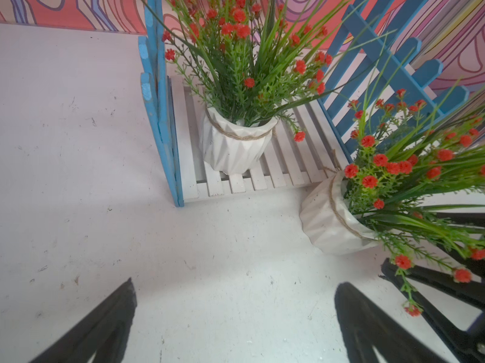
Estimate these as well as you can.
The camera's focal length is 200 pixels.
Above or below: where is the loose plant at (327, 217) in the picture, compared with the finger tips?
above
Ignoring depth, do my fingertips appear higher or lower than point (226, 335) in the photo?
higher
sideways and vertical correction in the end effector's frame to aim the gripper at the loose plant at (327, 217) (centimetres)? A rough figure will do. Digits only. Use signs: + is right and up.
(11, -6)
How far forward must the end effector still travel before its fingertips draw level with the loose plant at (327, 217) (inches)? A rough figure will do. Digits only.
5
